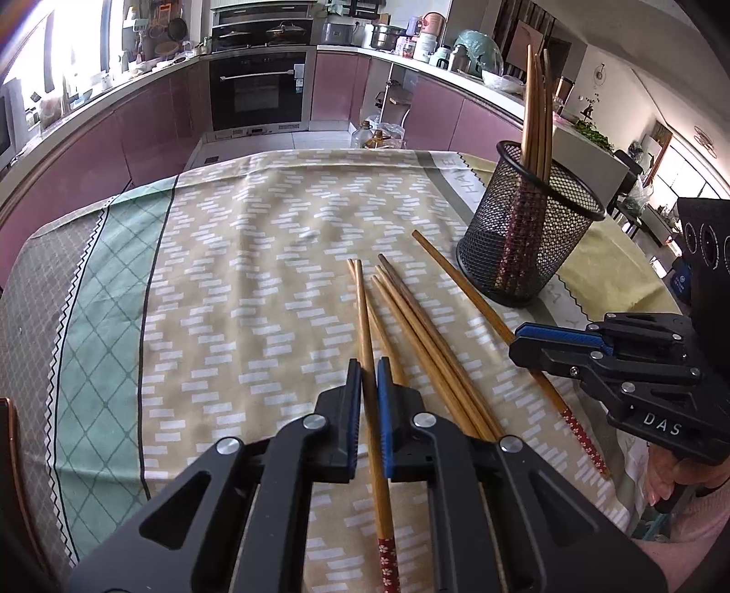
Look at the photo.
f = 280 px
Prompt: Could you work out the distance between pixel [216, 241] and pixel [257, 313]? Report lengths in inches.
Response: About 3 inches, straight-line.

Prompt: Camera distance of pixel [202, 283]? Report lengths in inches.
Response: I'd estimate 6 inches.

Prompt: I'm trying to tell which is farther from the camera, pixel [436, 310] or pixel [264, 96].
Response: The farther one is pixel [264, 96].

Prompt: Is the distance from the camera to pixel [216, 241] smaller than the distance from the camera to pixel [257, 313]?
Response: no

